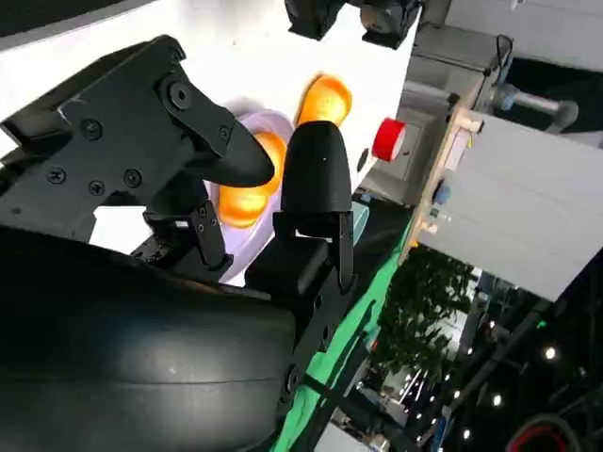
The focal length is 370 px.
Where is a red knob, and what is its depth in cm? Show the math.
Location: (386, 140)
Edges: (380, 159), (395, 120)
Span in the image = sqrt((395 - 380)**2 + (159 - 120)**2) = 42 px
Physical span ~ 9.5 cm
Depth = focal length * physical span / span in the image = 370 * 9.5 / 42 = 83.7 cm
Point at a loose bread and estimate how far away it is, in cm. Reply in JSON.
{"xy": [325, 99], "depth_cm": 45.4}
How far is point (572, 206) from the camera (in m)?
2.163
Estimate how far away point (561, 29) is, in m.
2.388
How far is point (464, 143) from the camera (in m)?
2.093
